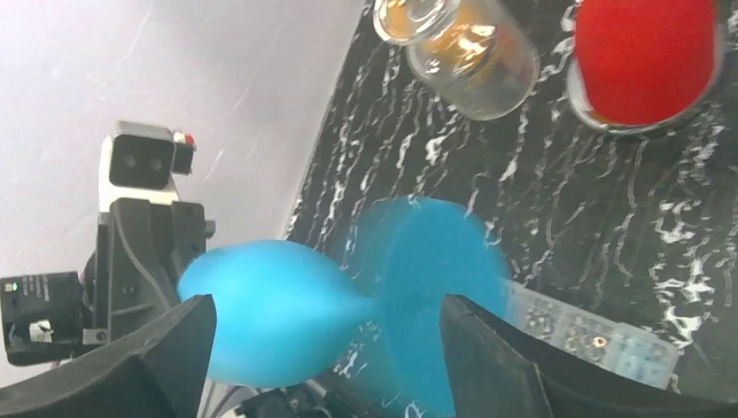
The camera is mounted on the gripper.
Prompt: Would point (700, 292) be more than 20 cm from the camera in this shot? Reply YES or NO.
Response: YES.

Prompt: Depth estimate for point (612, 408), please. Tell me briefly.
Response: Depth: 6 cm.

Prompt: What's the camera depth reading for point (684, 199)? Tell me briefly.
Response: 49 cm from the camera.

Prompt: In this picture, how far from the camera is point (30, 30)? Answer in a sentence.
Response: The camera is 62 cm from point (30, 30).

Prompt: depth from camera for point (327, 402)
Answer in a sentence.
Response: That's 73 cm.

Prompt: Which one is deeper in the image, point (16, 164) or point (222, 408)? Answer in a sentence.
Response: Point (222, 408) is farther.

